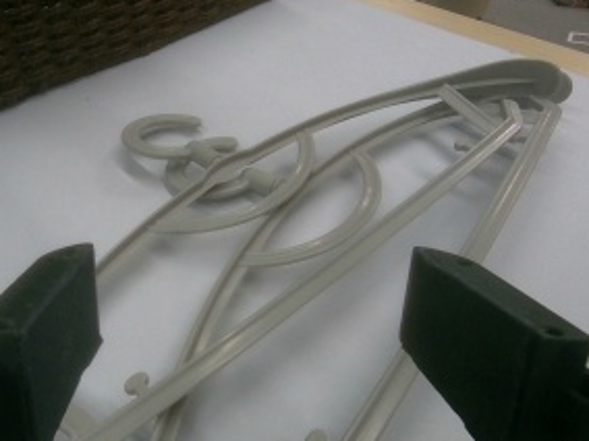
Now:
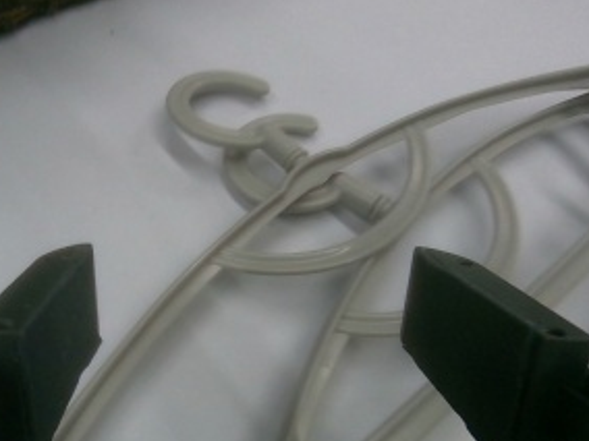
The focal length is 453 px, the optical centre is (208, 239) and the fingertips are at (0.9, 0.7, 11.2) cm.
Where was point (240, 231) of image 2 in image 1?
[170, 208]
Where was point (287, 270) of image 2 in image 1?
[202, 228]
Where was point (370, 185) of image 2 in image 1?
[270, 174]
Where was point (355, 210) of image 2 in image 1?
[261, 192]
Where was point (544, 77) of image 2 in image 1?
[401, 90]
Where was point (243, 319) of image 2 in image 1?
[172, 269]
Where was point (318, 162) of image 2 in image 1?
[229, 160]
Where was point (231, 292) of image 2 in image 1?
[166, 256]
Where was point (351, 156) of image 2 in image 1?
[255, 155]
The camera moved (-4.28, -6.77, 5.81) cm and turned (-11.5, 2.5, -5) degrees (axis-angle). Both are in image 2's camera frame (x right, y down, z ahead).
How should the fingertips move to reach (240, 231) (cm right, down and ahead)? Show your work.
In image 1: (170, 208)
Lens distortion: small
With the camera's turn undone = (170, 208) rotated by (11.5, -2.5, 5) degrees = (155, 110)
Parallax in y = 110 - 231 = -121 px
Pixels from centre = 110 - 239 = -129 px
Depth = (focal length · move down - pixels from centre · move ahead) / parallax = (453 · (-6.77) - (-129) · 5.81) / (-121) = (-3066.81 - (-749.49)) / (-121) = -2317.32 / (-121) = 19.2 cm
Right of the camera = (x - centre x) · depth / focal length = (240 - 208) · 19.2 / 453 = 1.4 cm
Down from the camera = (y - centre y) · depth / focal length = (231 - 239) · 19.2 / 453 = -0.3 cm
Offset = (right, down, depth) - fingertips = (1.4, -0.3, 19.2) - (0.9, 0.7, 11.2) = (0.5, -1.0, 8.0) cm
Between the fingers? no
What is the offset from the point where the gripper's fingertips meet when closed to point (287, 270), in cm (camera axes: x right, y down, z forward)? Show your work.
In image 1: (202, 228)
Lens distortion: small
With the camera's turn undone = (202, 228) rotated by (11.5, -2.5, 5) degrees = (187, 134)
Parallax in y = 134 - 270 = -136 px
Pixels from centre = 134 - 239 = -105 px
Depth = (focal length · move down - pixels from centre · move ahead) / parallax = (453 · (-6.77) - (-105) · 5.81) / (-136) = (-3066.81 - (-610.05)) / (-136) = -2456.76 / (-136) = 18.1 cm
Right of the camera = (x - centre x) · depth / focal length = (287 - 208) · 18.1 / 453 = 3.2 cm
Down from the camera = (y - centre y) · depth / focal length = (270 - 239) · 18.1 / 453 = 1.2 cm
Offset = (right, down, depth) - fingertips = (3.2, 1.2, 18.1) - (0.9, 0.7, 11.2) = (2.3, 0.5, 6.9) cm
Between the fingers? no
